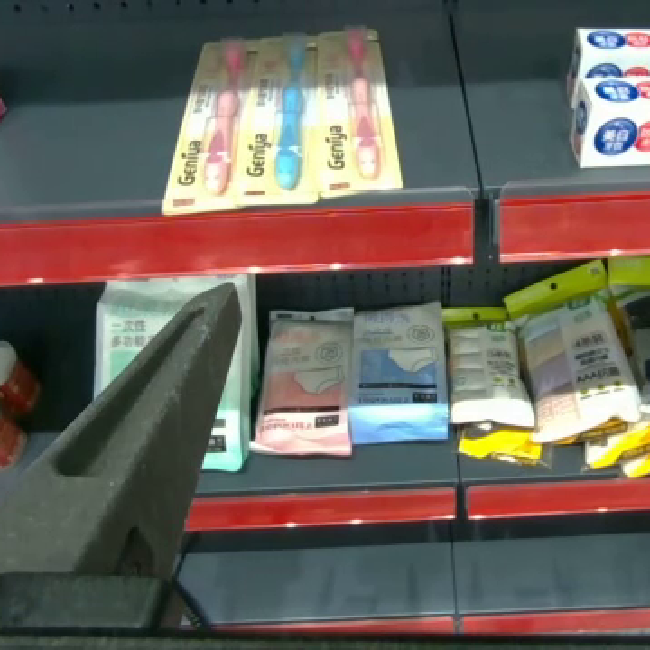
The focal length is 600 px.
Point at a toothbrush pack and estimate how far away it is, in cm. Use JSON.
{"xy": [358, 168], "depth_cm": 37.8}
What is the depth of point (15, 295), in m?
0.790
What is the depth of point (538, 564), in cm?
98.4
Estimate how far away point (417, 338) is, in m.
0.745
